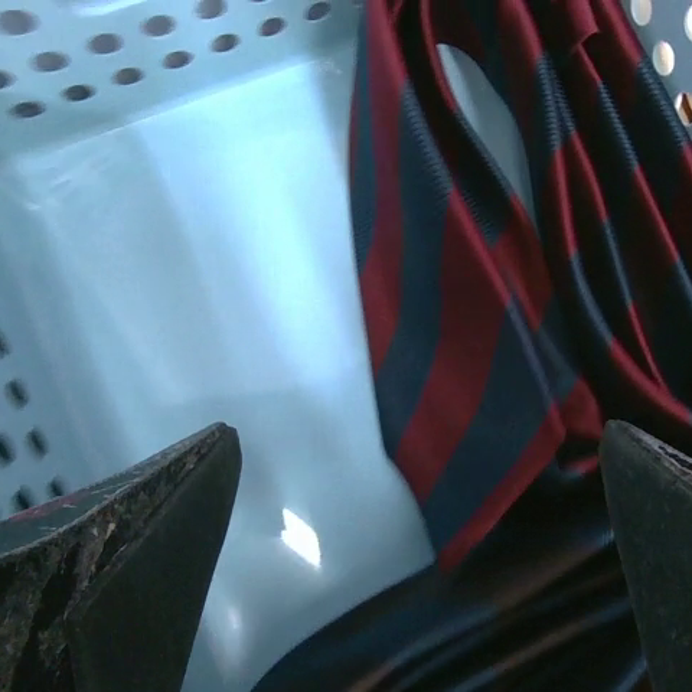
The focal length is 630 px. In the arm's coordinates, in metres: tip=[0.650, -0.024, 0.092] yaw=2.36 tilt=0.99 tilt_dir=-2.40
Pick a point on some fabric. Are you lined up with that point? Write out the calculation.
Fabric: at (564, 317)
Spot straight below the gripper: (412, 433)
Gap right in the picture ~ 0.045 m
Gap up in the picture ~ 0.035 m
Picture right, in the arm's axes = (cos(yaw), sin(yaw)) = (cos(2.36), sin(2.36)) = (-0.710, 0.704)
Picture up, in the arm's axes = (-sin(yaw), cos(yaw)) = (-0.704, -0.710)
Move = gap right * picture right + gap up * picture up = 0.045 * (-0.710, 0.704) + 0.035 * (-0.704, -0.710) = (-0.057, 0.007) m
Goal = tip + move = (0.650, -0.024) + (-0.057, 0.007) = (0.593, -0.017) m
Distance to move = sqrt((-0.057)**2 + 0.007**2) = 0.057 m
Lined up (within 0.02 m)? 0.057 >= 0.02, so no
